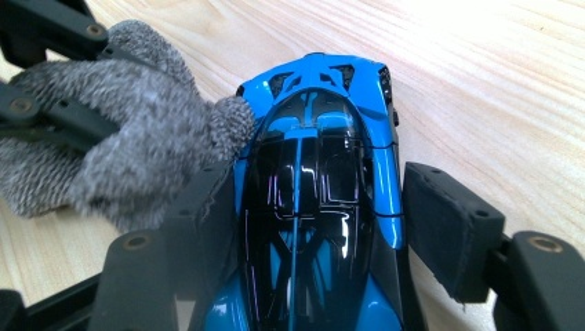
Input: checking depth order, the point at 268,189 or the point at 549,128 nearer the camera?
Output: the point at 268,189
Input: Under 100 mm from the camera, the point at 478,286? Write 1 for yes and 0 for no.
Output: 1
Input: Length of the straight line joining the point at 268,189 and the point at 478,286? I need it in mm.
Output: around 59 mm
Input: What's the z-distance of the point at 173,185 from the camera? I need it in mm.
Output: around 103 mm
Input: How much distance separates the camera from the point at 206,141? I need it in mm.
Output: around 110 mm
